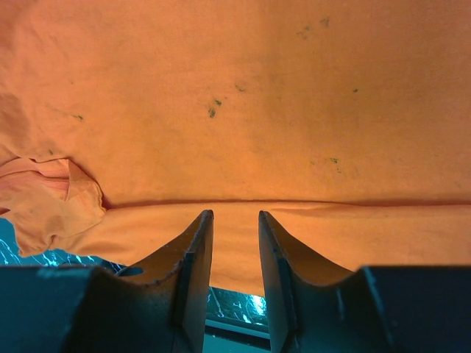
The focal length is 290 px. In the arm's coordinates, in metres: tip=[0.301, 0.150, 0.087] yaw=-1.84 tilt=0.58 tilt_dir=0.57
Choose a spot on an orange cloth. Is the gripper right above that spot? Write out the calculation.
Orange cloth: at (295, 109)
Going straight down, the gripper lands at: (280, 162)
Error right in the picture ≈ 0.009 m
Error up in the picture ≈ 0.039 m
Picture right, in the arm's axes = (cos(yaw), sin(yaw)) = (cos(-1.84), sin(-1.84)) = (-0.266, -0.964)
Picture up, in the arm's axes = (-sin(yaw), cos(yaw)) = (0.964, -0.266)
Move = error right * picture right + error up * picture up = 0.009 * (-0.266, -0.964) + 0.039 * (0.964, -0.266) = (0.035, -0.019) m
Goal = tip + move = (0.301, 0.150) + (0.035, -0.019) = (0.336, 0.131) m
Length of the move = sqrt(0.035^2 + (-0.019)^2) = 0.040 m
Lined up (within 0.02 m)? 0.040 >= 0.02, so no
